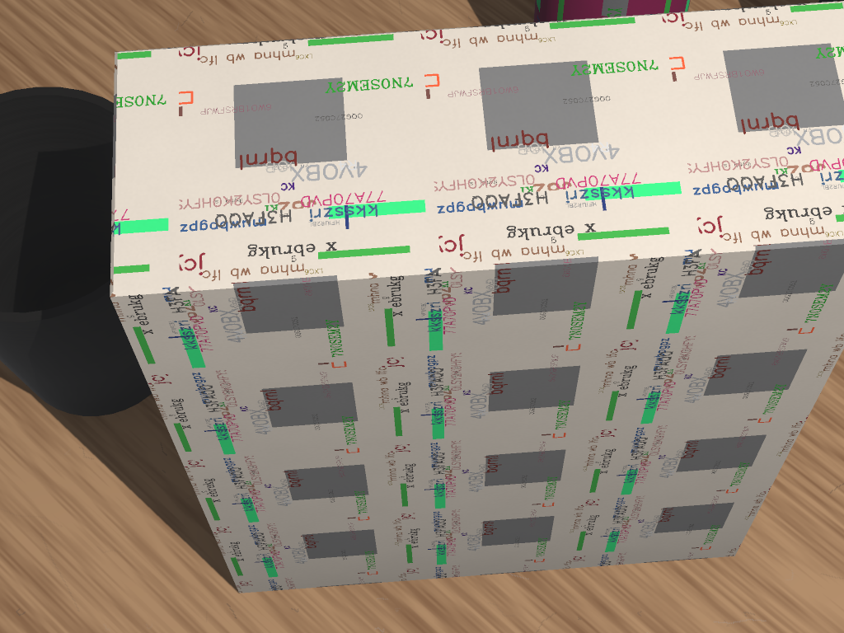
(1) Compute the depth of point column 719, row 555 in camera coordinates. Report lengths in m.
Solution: 0.504
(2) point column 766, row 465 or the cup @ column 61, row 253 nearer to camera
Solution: point column 766, row 465
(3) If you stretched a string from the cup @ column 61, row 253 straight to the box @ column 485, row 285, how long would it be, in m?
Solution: 0.256
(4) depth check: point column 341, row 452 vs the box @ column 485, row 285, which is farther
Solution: point column 341, row 452
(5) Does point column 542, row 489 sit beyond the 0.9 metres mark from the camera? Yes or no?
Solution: No
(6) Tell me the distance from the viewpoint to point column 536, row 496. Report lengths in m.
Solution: 0.440
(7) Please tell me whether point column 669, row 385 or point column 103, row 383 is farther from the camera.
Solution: point column 103, row 383
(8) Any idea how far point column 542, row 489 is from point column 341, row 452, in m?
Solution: 0.066
